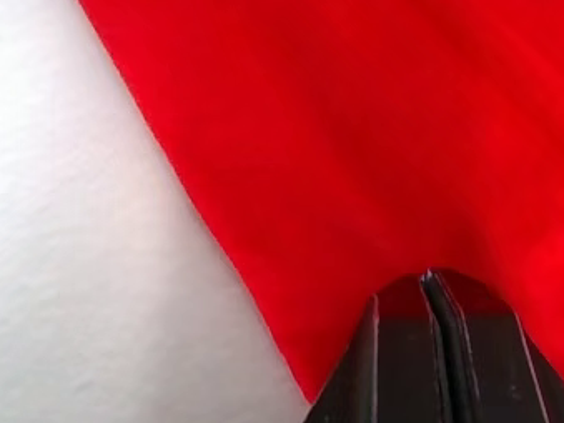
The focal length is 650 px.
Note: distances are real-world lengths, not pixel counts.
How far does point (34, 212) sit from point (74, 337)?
2.5cm

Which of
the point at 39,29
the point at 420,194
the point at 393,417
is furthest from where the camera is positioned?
the point at 39,29

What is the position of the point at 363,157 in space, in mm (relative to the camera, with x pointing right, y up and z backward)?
(13, 9, -107)

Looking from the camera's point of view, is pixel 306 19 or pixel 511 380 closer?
pixel 511 380

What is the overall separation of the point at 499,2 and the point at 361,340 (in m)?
0.076

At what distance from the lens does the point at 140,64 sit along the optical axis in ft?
0.421

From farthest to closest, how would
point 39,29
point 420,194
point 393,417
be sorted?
point 39,29, point 420,194, point 393,417

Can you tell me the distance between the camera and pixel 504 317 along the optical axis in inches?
2.76

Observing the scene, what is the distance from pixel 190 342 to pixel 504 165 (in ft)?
0.184

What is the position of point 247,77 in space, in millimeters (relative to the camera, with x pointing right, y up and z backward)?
(-6, 23, -120)

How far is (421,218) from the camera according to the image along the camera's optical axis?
0.099m

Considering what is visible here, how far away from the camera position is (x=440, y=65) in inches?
4.46

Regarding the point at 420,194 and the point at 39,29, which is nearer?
the point at 420,194

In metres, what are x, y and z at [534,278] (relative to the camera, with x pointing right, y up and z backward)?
(0.037, -0.010, -0.091)

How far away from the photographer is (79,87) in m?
0.128

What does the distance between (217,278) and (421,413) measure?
0.050 metres

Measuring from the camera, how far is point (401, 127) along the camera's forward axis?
0.354 feet

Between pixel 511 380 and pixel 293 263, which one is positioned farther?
pixel 293 263

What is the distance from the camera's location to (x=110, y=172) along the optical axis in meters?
0.117

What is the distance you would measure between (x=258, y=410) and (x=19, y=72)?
0.083 m

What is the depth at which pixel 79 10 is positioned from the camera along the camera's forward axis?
0.137 metres

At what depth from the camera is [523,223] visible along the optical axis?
0.095 m
